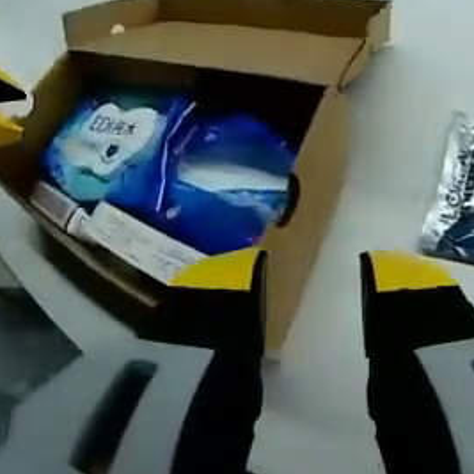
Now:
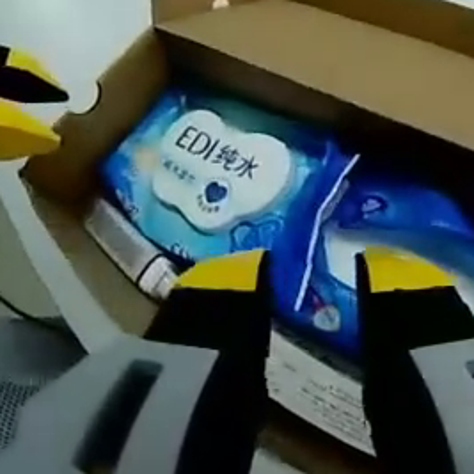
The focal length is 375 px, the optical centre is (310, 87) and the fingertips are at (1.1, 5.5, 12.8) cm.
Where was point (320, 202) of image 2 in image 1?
[171, 137]
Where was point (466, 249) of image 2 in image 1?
[266, 153]
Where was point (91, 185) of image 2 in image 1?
[34, 172]
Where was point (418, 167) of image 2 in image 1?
[240, 105]
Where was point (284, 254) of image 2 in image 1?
[150, 177]
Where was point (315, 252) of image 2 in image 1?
[166, 171]
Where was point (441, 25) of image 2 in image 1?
[276, 12]
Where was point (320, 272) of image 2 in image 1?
[171, 183]
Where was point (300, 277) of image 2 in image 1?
[159, 189]
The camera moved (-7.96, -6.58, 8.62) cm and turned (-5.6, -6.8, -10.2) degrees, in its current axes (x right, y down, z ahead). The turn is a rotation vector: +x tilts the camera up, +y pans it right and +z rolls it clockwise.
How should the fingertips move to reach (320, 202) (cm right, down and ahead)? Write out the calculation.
Same point in image 1: (171, 137)
Lens distortion: small
With the camera's turn undone = (171, 137) rotated by (5.6, 6.8, 10.2) degrees = (217, 79)
Shift in y = 79 - 202 = -123 px
Pixels from centre = 79 - 87 = -8 px
Depth = (focal length · move down - pixels from centre · move ahead) / shift = (375 · (-6.58) - (-8) · 8.62) / (-123) = (-2467.5 - (-68.96)) / (-123) = -2398.54 / (-123) = 19.5 cm
Right of the camera ≈ 0.6 cm
Down from the camera ≈ 6.2 cm
Offset = (right, down, depth) - fingertips = (0.6, 6.2, 19.5) - (1.1, 5.5, 12.8) = (-0.5, 0.7, 6.7) cm
Would closing now pinch that exact spot? no
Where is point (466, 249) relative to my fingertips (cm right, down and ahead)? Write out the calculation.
Same point in image 1: (266, 153)
Lens distortion: too large to triangulate
Depth by eye ≈ 16.0 cm
Right of the camera ≈ 7.6 cm
Down from the camera ≈ 8.0 cm
Offset = (right, down, depth) - fingertips = (7.6, 8.0, 16.0) - (1.1, 5.5, 12.8) = (6.5, 2.5, 3.2) cm
Would closing now pinch that exact spot? no
